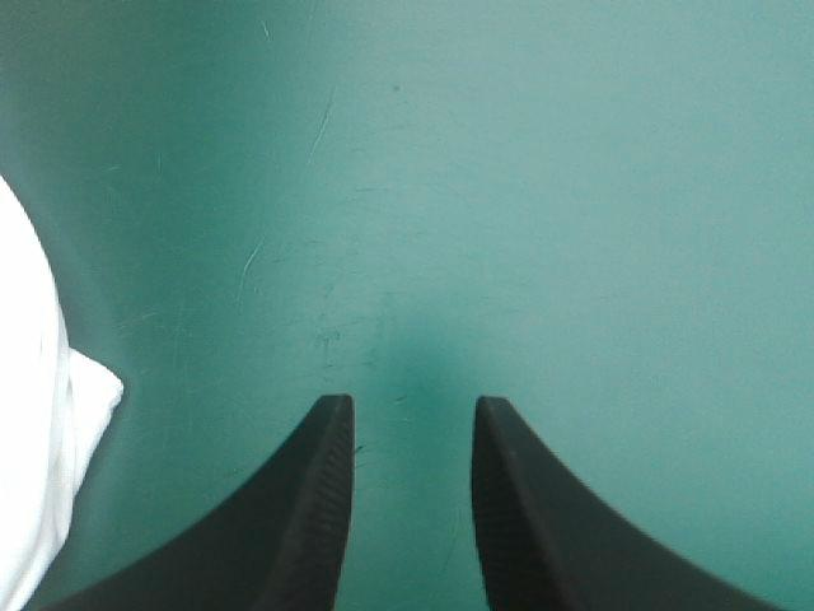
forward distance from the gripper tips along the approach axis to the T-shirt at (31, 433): 0.154 m
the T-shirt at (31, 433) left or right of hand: left
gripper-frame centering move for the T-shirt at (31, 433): 0.181 m left, 0.105 m down
